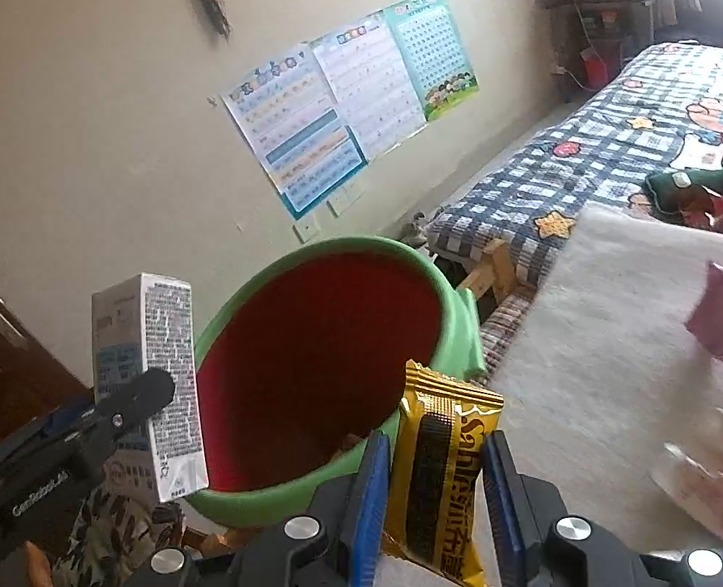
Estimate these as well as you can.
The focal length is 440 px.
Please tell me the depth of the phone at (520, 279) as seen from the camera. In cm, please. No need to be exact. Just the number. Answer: phone not visible
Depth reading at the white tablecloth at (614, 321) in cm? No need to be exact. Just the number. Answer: 26
